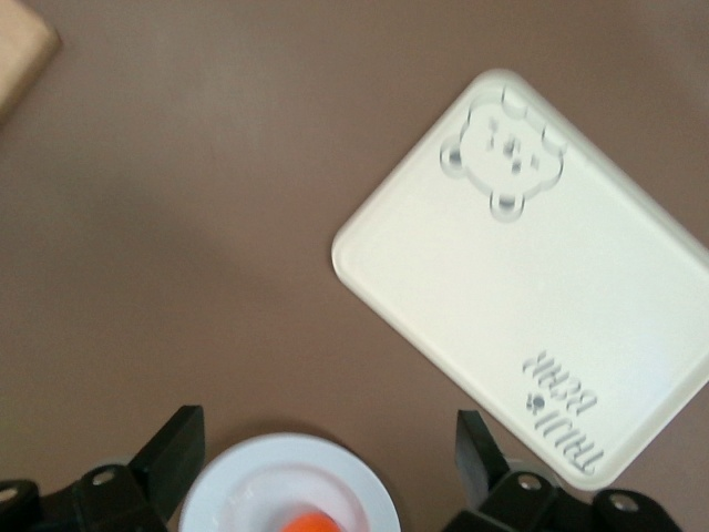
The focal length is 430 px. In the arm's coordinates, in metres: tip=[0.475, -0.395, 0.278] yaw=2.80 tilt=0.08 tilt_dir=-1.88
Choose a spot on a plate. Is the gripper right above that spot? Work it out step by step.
Plate: pixel (238, 481)
Going straight down, the gripper lands at: (349, 328)
Error right in the image ~ -0.117 m
Error up in the image ~ -0.154 m
Image right, in the arm's axes = (cos(yaw), sin(yaw)) = (cos(2.80), sin(2.80)) = (-0.942, 0.335)
Image up, in the arm's axes = (-sin(yaw), cos(yaw)) = (-0.335, -0.942)
Move = error right * image right + error up * image up = -0.117 * (-0.942, 0.335) + (-0.154) * (-0.335, -0.942) = (0.162, 0.106) m
Goal = tip + move = (0.475, -0.395) + (0.162, 0.106) = (0.637, -0.289) m
Distance to move = sqrt(0.162**2 + 0.106**2) = 0.194 m
Lined up (within 0.02 m)? 0.194 >= 0.02, so no
